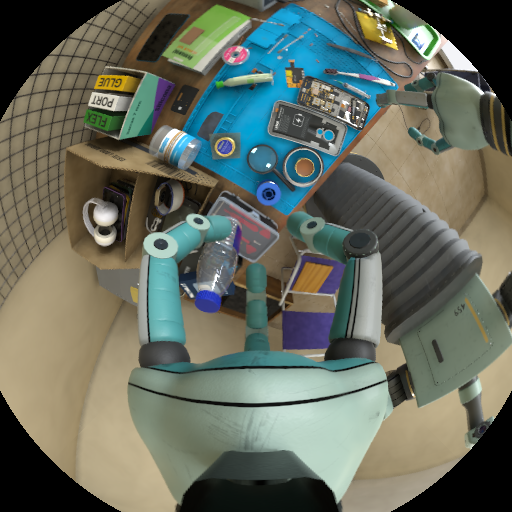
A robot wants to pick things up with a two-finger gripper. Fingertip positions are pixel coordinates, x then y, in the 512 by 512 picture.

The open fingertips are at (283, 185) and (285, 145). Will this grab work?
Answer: No

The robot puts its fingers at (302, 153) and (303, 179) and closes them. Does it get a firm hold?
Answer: Yes

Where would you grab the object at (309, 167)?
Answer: [[294, 177], [312, 155]]

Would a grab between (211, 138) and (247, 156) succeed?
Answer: No

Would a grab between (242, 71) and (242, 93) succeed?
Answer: Yes

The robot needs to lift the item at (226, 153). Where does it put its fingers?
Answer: [[250, 90], [261, 71]]

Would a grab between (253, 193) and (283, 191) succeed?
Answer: Yes

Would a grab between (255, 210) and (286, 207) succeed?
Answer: No

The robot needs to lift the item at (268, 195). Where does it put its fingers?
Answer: [[252, 193], [284, 189]]

